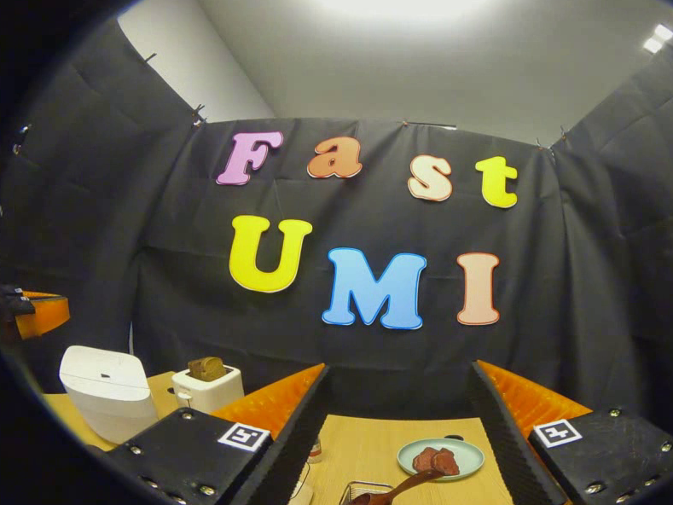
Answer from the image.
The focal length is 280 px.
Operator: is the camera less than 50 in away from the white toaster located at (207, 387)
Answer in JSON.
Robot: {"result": true}
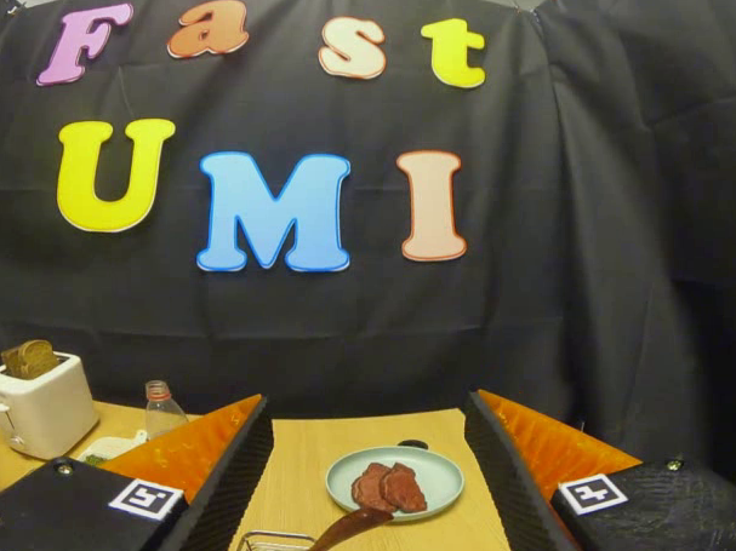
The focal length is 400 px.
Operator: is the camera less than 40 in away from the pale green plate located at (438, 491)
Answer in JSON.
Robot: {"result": true}
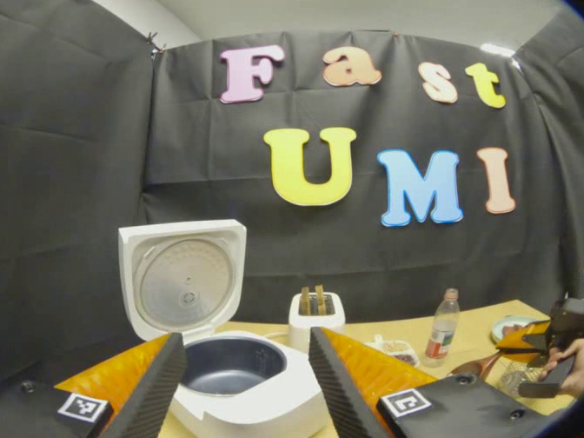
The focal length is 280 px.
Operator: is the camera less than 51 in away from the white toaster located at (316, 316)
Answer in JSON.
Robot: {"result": true}
